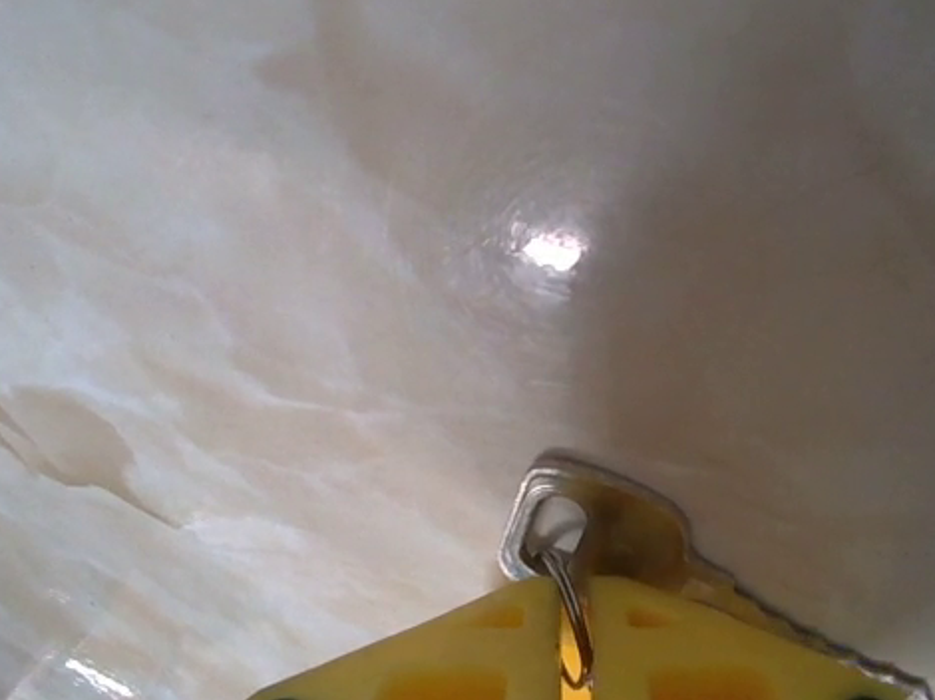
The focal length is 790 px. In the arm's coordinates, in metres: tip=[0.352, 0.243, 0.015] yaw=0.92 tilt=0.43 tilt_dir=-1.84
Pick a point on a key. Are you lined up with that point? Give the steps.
Key: at (605, 533)
Going straight down, the gripper lands at: (597, 580)
Gap right in the image ≈ 0.002 m
Gap up in the image ≈ 0.011 m
Image right, in the arm's axes = (cos(yaw), sin(yaw)) = (cos(0.92), sin(0.92)) = (0.606, 0.796)
Image up, in the arm's axes = (-sin(yaw), cos(yaw)) = (-0.796, 0.606)
Move = gap right × image right + gap up × image up = 0.002 × (0.606, 0.796) + 0.011 × (-0.796, 0.606) = (-0.008, 0.008) m
Goal = tip + move = (0.352, 0.243) + (-0.008, 0.008) = (0.344, 0.251) m
Distance to move = √((-0.008)² + 0.008²) = 0.011 m
Lined up (within 0.02 m)? 0.011 < 0.02, so yes
